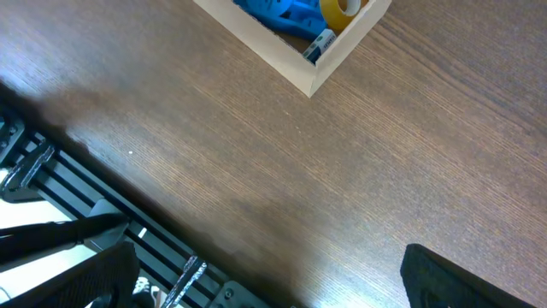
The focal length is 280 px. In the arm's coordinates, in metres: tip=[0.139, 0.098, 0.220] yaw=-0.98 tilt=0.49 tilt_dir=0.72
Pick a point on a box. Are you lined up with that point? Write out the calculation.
Box: pixel (306, 78)
Going straight down, the gripper lands at: (285, 195)
Offset right in the image ≈ 0.022 m
Offset up in the image ≈ 0.120 m
Image right, in the arm's axes = (cos(yaw), sin(yaw)) = (cos(-0.98), sin(-0.98)) = (0.557, -0.830)
Image up, in the arm's axes = (-sin(yaw), cos(yaw)) = (0.830, 0.557)
Move = offset right × image right + offset up × image up = 0.022 × (0.557, -0.830) + 0.120 × (0.830, 0.557) = (0.112, 0.049) m
Target = tip + move = (0.139, 0.098) + (0.112, 0.049) = (0.251, 0.147) m
Distance to move = √(0.112² + 0.049²) = 0.122 m
Lined up (within 0.02 m)? 0.122 ≥ 0.02, so no
